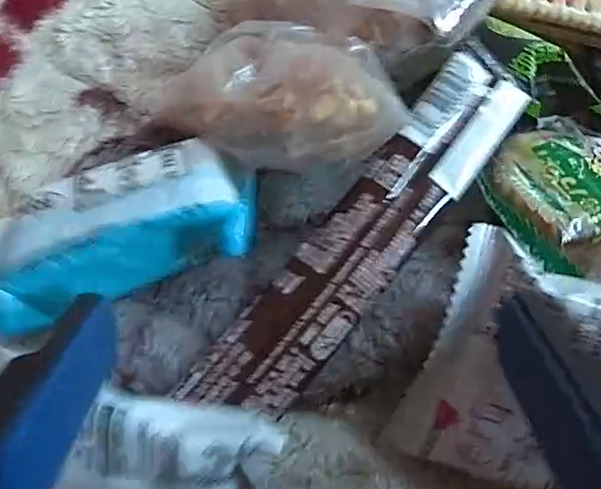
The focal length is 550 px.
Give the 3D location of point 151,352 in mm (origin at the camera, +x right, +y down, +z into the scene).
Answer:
(-37, 28, 134)

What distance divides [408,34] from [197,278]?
0.295 ft

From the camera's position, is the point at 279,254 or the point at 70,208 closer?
the point at 70,208

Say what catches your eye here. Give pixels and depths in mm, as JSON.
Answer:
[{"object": "green biscuit pack", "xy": [567, 202], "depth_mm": 138}, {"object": "brown bar", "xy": [338, 260], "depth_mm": 133}, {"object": "light blue pack", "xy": [125, 233], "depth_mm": 123}]

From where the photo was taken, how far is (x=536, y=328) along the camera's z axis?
0.097 m

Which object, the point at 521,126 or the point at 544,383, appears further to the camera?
the point at 521,126

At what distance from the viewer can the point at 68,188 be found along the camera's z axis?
13.2 cm

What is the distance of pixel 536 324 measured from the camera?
9.7cm

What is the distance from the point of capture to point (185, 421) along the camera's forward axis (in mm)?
106

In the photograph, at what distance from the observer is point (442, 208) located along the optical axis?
0.138 meters

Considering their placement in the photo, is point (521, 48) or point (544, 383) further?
point (521, 48)

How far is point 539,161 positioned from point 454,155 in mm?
32

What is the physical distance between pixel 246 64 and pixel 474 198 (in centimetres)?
7.8

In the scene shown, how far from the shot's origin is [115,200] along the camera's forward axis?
12.8 cm

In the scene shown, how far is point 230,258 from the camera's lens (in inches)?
5.91

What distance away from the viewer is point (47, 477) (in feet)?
0.263

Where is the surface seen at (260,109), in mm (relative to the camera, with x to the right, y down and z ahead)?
(-10, -35, 138)

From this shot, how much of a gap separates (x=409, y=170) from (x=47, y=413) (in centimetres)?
10.1
